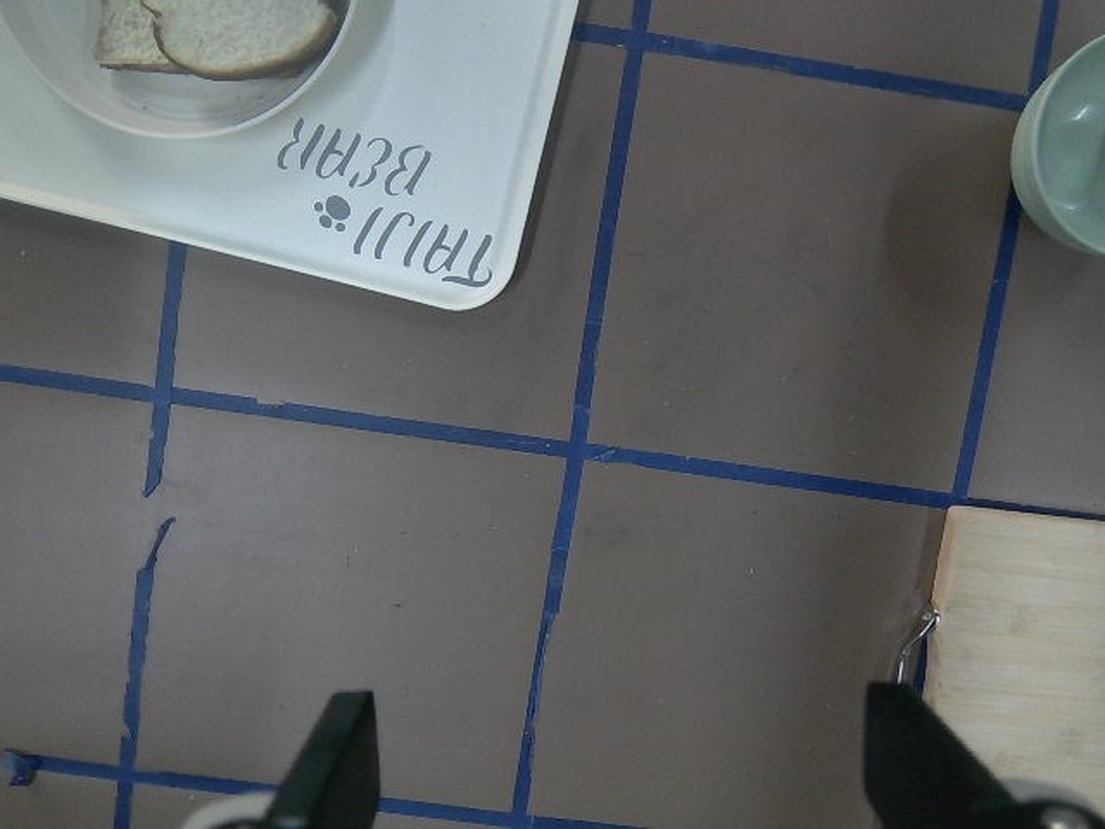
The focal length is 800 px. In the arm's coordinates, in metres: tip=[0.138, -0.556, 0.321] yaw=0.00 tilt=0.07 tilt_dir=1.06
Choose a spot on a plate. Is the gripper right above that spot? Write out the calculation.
Plate: at (156, 104)
Where the gripper would land: (558, 486)
Error right in the picture ≈ -0.222 m
Error up in the picture ≈ 0.226 m
Picture right, in the arm's axes = (cos(yaw), sin(yaw)) = (cos(0.00), sin(0.00)) = (1.000, 0.000)
Picture up, in the arm's axes = (-sin(yaw), cos(yaw)) = (0.000, 1.000)
Move = error right * picture right + error up * picture up = -0.222 * (1.000, 0.000) + 0.226 * (0.000, 1.000) = (-0.222, 0.226) m
New position = tip + move = (0.138, -0.556) + (-0.222, 0.226) = (-0.084, -0.330) m
Distance to move = sqrt((-0.222)^2 + 0.226^2) = 0.317 m
Lined up (within 0.02 m)? 0.317 >= 0.02, so no
